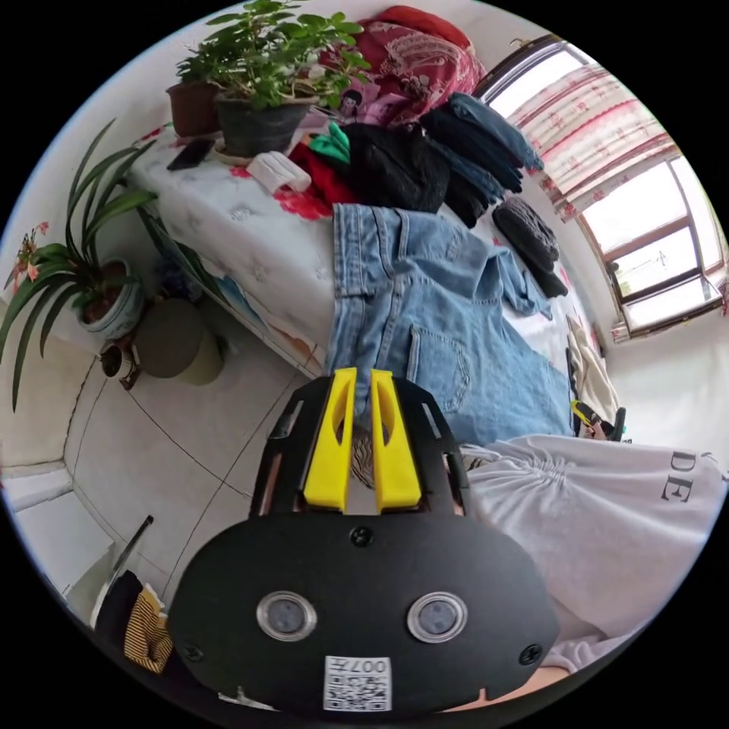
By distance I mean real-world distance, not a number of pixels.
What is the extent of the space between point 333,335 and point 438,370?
16.1 cm

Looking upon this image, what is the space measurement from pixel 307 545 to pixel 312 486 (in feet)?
0.07

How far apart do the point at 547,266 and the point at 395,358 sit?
0.86m

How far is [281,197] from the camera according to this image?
27.9 centimetres

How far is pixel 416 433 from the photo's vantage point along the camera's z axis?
82mm

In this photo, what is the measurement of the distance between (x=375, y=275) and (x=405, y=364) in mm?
143

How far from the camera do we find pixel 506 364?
1.379 ft

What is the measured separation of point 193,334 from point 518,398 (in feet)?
3.01

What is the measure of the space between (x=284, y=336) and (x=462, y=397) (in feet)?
1.36

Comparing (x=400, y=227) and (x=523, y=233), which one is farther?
(x=523, y=233)

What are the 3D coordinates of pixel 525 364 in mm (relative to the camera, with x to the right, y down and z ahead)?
(418, -16, 476)

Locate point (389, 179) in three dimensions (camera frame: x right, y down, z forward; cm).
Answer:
(3.8, -32.5, 27.6)

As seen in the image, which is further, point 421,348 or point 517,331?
point 517,331

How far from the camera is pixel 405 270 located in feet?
0.97

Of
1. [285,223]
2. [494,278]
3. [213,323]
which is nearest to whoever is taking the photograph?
[285,223]

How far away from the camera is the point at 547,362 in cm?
55.8

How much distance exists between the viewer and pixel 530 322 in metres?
0.57

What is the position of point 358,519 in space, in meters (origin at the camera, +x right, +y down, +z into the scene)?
(-0.003, 0.041, 0.050)

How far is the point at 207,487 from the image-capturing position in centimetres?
69.1

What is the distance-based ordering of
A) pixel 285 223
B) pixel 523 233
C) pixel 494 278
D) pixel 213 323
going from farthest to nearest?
1. pixel 213 323
2. pixel 523 233
3. pixel 494 278
4. pixel 285 223

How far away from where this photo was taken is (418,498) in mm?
61

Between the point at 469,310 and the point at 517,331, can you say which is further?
the point at 517,331

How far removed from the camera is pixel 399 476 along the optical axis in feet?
0.22
